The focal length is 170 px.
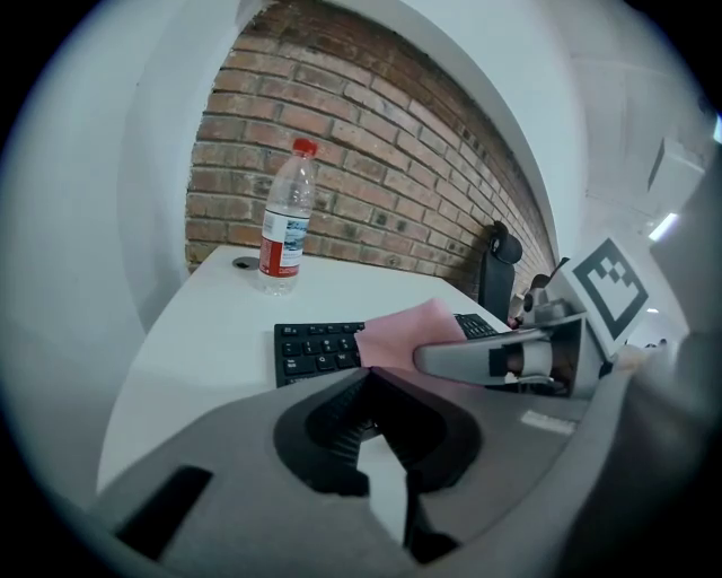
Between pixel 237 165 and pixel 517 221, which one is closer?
pixel 237 165

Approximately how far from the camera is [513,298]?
144.1 cm

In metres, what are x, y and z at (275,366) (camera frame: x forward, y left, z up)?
(0.130, 0.077, -0.068)

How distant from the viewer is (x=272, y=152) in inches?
11.52

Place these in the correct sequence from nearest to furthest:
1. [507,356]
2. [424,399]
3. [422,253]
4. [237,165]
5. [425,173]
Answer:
[424,399], [507,356], [237,165], [425,173], [422,253]

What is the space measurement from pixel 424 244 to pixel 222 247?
2.039 feet

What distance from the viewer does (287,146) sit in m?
0.297

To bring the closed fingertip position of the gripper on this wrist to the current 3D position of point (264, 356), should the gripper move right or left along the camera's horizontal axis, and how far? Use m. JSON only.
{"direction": "left", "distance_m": 0.115}

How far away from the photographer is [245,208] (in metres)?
0.328

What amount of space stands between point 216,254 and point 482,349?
46.1 cm

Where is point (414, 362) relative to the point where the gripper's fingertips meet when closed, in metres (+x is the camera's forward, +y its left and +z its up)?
(0.035, -0.038, -0.015)

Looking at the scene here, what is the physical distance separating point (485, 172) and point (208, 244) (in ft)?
3.247

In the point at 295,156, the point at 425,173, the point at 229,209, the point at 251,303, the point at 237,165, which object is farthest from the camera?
the point at 425,173

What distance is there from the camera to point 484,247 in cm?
77.4

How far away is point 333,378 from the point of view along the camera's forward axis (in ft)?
0.308

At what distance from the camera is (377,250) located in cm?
53.1

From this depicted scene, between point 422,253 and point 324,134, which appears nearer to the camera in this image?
point 324,134

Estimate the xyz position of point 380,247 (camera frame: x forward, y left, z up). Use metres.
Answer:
(0.532, -0.051, 0.128)

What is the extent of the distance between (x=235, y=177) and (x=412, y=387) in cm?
47.8

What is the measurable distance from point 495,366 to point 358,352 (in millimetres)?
125

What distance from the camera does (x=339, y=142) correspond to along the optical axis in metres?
0.335

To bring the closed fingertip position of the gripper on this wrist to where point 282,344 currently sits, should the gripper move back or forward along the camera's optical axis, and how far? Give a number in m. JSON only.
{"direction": "forward", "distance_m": 0.039}

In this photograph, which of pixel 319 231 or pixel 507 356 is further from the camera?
pixel 319 231

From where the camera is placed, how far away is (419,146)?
406 millimetres

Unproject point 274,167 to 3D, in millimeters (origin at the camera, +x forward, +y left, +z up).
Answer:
(311, 203, 272)

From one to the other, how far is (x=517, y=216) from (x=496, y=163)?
439 mm

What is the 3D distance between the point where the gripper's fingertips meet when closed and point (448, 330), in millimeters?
76
